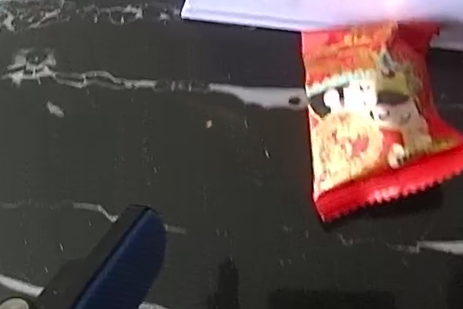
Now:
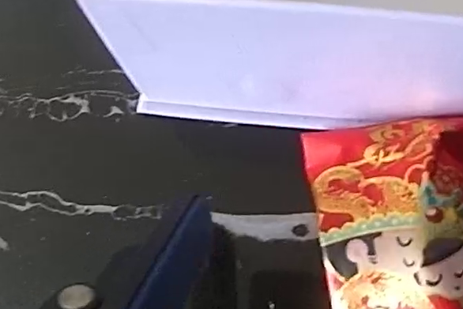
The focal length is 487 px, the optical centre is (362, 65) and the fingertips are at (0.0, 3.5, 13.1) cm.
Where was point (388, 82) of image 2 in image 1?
out of view
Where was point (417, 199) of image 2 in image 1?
[376, 62]
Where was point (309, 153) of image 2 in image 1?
[305, 44]
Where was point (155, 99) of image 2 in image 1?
[195, 5]
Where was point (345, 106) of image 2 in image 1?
[334, 11]
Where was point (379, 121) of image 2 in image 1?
[358, 23]
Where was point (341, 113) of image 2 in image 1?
[331, 18]
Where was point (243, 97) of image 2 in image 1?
[261, 2]
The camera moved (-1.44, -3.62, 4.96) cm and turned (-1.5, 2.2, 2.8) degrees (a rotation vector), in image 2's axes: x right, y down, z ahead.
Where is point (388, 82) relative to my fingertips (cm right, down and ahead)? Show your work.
Match in image 1: out of view, so can't triangulate
Estimated depth: about 11.9 cm
Right of the camera = (x - centre x) * depth / focal length = (388 - 362) * 11.9 / 487 = 0.6 cm
Down from the camera = (y - centre y) * depth / focal length = (82 - 65) * 11.9 / 487 = 0.4 cm
From the fingertips = (right, down, depth) - fingertips = (0.6, 0.4, 11.9) - (0.0, 3.5, 13.1) = (0.6, -3.1, -1.2) cm
If I closed now, would that point be between the fingertips? no
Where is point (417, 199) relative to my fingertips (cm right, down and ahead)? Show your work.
Match in image 1: (376, 62)
Lens distortion: small
Corrected for the turn = (376, 62) rotated by (1.5, -2.2, -2.8) degrees = (357, 49)
Shift in y = 49 - 199 = -150 px
Pixels from centre = 49 - 65 = -16 px
Depth = (focal length * move down - pixels from centre * move ahead) / shift = (487 * (-3.62) - (-16) * 4.96) / (-150) = (-1762.94 - (-79.36)) / (-150) = -1683.58 / (-150) = 11.2 cm
Right of the camera = (x - centre x) * depth / focal length = (417 - 362) * 11.2 / 487 = 1.3 cm
Down from the camera = (y - centre y) * depth / focal length = (199 - 65) * 11.2 / 487 = 3.1 cm
From the fingertips = (right, down, depth) - fingertips = (1.3, 3.1, 11.2) - (0.0, 3.5, 13.1) = (1.3, -0.4, -1.9) cm
If I closed now, would that point be between the fingertips? yes
